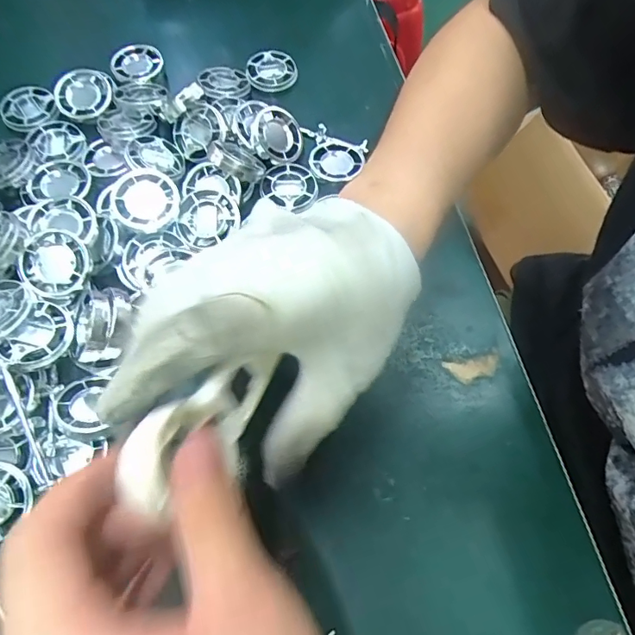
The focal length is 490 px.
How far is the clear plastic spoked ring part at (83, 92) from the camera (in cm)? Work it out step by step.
Opposite edges: (53, 94), (113, 94)
Physical size ≈ 4.4 cm
Size in pixels = 113 − 53 = 60 px
Distance = focal length × physical size / size in pixels = 490 × 4.4 / 60 = 35.9 cm
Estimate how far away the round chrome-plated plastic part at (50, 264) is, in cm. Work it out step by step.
Opposite edges: (17, 264), (93, 264)
Physical size ≈ 4.4 cm
Size in pixels = 93 − 17 = 76 px
Distance = focal length × physical size / size in pixels = 490 × 4.4 / 76 = 28.4 cm
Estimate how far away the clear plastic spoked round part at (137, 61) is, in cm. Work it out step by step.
Opposite edges: (110, 63), (164, 63)
Physical size ≈ 4.2 cm
Size in pixels = 164 − 110 = 54 px
Distance = focal length × physical size / size in pixels = 490 × 4.2 / 54 = 38.1 cm
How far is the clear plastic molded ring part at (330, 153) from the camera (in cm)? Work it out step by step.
Opposite edges: (309, 153), (368, 153)
Physical size ≈ 4.2 cm
Size in pixels = 368 − 309 = 59 px
Distance = focal length × physical size / size in pixels = 490 × 4.2 / 59 = 34.9 cm
